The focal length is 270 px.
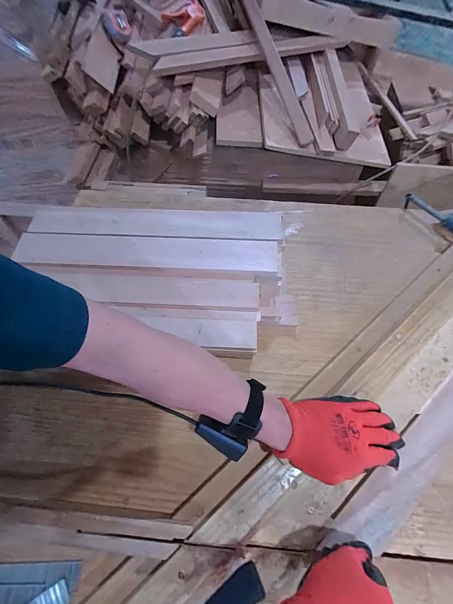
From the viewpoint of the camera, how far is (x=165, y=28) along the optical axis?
0.800 m

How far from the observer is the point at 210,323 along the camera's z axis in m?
0.427

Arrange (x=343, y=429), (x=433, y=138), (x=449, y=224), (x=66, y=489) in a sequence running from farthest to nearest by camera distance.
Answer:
(x=433, y=138)
(x=449, y=224)
(x=66, y=489)
(x=343, y=429)

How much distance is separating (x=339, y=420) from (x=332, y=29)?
1245mm

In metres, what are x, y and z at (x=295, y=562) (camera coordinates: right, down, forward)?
(0.084, 0.318, 0.335)

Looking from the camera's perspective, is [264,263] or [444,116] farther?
[444,116]

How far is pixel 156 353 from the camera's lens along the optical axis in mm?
283

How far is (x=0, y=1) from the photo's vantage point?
2.002ft

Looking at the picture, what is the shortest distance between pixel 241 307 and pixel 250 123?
2.337ft

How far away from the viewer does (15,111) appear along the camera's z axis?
830 mm

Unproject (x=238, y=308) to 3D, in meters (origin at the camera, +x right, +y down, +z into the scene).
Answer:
(0.018, 0.011, 0.432)

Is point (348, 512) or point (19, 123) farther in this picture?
point (19, 123)

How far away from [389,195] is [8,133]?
4.250 ft

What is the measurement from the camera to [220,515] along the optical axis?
1.111ft

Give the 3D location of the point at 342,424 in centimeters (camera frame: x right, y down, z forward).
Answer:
(14.4, 15.2, 34.1)

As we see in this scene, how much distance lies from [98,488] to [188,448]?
0.133m

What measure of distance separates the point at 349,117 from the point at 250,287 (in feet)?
3.698

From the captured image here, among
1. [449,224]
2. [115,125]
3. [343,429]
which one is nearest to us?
[343,429]

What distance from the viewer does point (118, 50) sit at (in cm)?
78.3

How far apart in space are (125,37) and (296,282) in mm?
864

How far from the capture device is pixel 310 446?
33.3 cm

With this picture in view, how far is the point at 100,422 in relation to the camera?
42.4 cm
